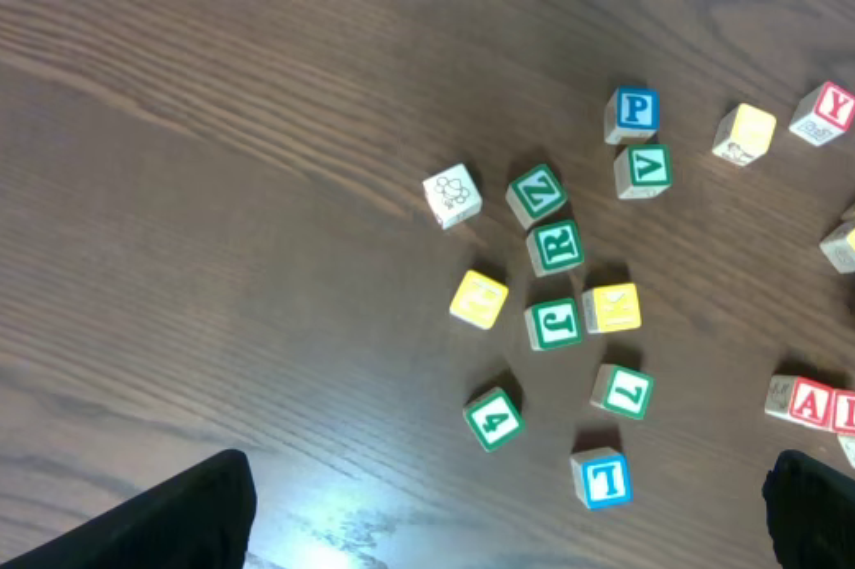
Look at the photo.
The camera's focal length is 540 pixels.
<question>How far do the fingertips need to slide left or right to match up with the red-edged block at (854, 402)? Tell me briefly.</question>
<answer>24.6 cm right or so.</answer>
<question>what's the forward distance to the yellow cube at (481, 294) from the fingertips along the tool axis
Answer in a sentence.</question>
<answer>I'd say 24.4 cm.</answer>
<question>How far left or right should I steer the arm to line up with the yellow cube at (481, 294)? Tell me briefly.</question>
<answer>Roughly 1.6 cm left for the yellow cube at (481, 294).</answer>
<question>How far forward of the tool tip is the red-edged block at (854, 402), along the tool axis? Tell me briefly.</question>
<answer>Something like 23.1 cm.</answer>
